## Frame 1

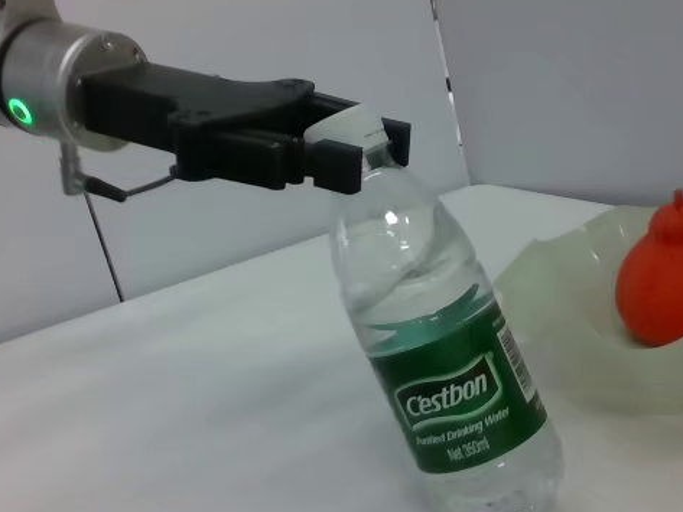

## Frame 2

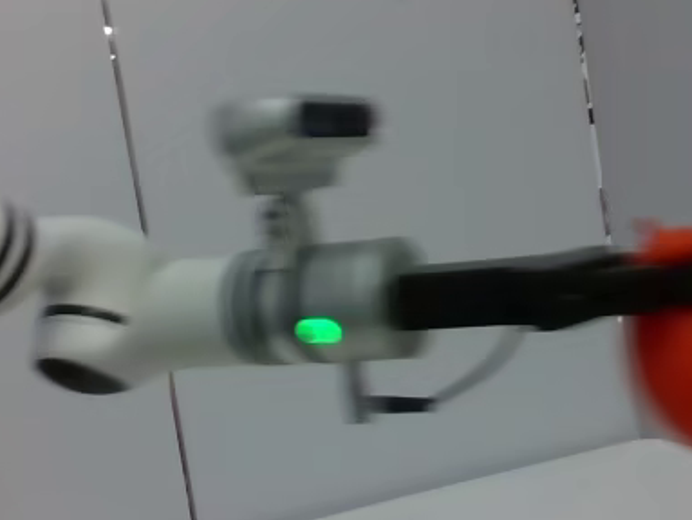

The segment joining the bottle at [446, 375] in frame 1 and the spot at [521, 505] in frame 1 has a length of 6.9 cm.
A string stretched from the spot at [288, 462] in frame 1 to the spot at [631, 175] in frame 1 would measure 44.2 cm.
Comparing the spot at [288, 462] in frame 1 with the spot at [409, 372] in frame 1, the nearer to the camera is the spot at [409, 372] in frame 1.
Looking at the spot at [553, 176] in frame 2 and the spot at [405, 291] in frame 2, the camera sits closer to the spot at [405, 291] in frame 2.
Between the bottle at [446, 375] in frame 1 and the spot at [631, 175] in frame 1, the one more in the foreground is the bottle at [446, 375] in frame 1.
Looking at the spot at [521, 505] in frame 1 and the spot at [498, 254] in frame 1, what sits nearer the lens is the spot at [521, 505] in frame 1.
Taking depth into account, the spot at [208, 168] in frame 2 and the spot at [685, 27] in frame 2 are 38.3 cm apart.
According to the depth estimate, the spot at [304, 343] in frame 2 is 52.7 cm from the camera.
